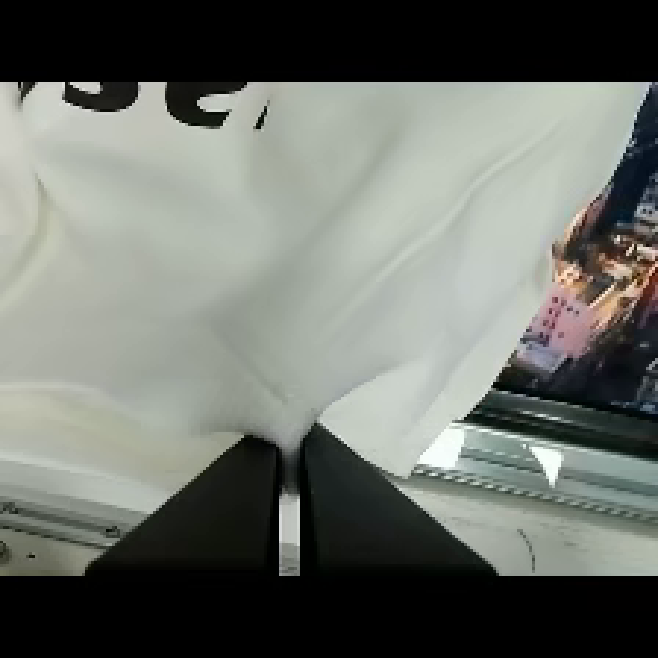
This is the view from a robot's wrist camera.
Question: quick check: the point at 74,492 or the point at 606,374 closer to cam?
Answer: the point at 606,374

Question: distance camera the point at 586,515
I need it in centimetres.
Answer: 40.0 centimeters

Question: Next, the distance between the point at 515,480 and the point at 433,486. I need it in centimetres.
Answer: 4.8 centimeters

